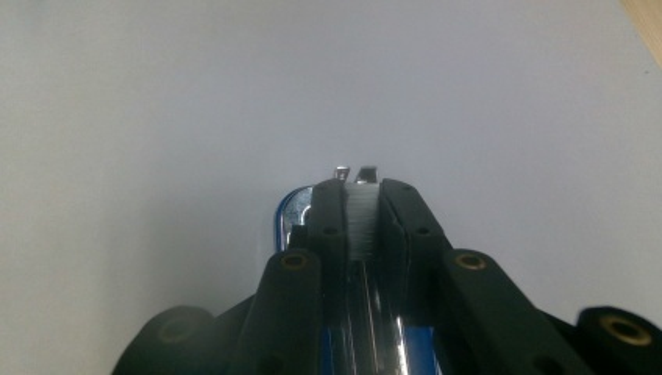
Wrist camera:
In the comparison between point (645, 60) and point (316, 228), the closer to the camera is point (316, 228).
Measured from the camera, point (46, 349) is 0.121 m away.
From the lens, point (597, 46) is about 0.205 m away.
